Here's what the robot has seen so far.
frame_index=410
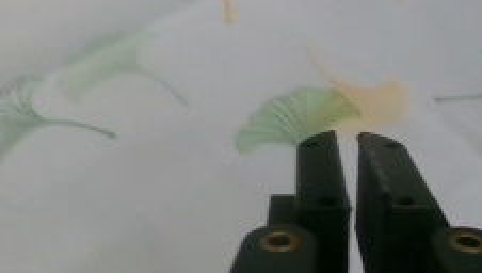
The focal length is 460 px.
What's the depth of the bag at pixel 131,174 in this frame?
Roughly 19 centimeters.
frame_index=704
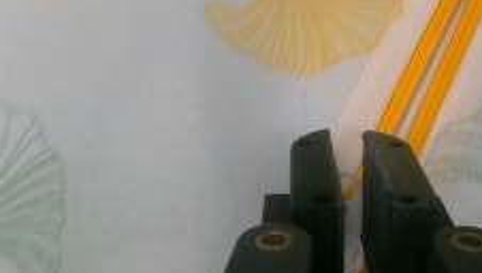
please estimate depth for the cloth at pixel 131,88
Roughly 13 centimeters.
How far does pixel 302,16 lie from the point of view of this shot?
Roughly 13 centimeters.
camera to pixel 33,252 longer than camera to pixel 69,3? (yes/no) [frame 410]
No.
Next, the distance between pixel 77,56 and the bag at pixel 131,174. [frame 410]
Roughly 7 centimeters.
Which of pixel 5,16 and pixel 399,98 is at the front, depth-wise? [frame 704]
Pixel 399,98.
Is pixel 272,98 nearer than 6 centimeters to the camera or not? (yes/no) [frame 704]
No.
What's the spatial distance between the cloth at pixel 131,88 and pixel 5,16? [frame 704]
Roughly 4 centimeters.
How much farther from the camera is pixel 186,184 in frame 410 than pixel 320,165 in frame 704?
11 centimeters.
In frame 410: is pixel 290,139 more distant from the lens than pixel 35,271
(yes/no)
Yes.
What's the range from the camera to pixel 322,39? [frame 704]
Roughly 12 centimeters.
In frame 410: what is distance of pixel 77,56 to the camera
Roughly 24 centimeters.
